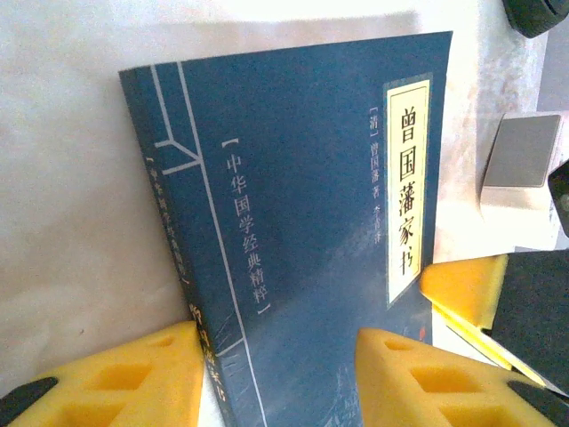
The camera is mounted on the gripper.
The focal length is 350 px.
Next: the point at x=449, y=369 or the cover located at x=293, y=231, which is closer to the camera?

the point at x=449, y=369

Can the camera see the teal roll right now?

no

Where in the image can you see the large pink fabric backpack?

not in the image

